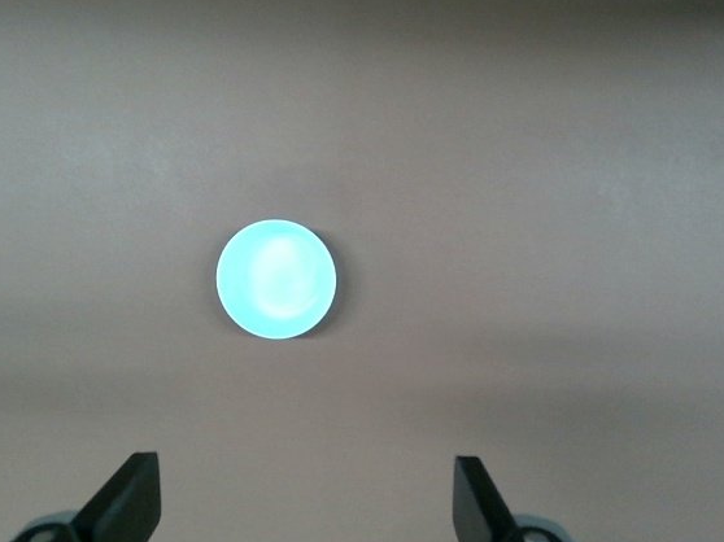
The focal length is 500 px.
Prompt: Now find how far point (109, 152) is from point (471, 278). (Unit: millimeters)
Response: 414 mm.

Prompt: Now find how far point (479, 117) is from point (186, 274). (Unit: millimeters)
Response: 356 mm.

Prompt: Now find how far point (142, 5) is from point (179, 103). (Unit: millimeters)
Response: 107 mm.

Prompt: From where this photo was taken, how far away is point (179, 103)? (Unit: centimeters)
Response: 53.0 cm.

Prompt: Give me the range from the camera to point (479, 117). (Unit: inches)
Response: 21.0 in.

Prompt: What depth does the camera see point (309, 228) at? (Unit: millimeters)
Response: 542 mm.

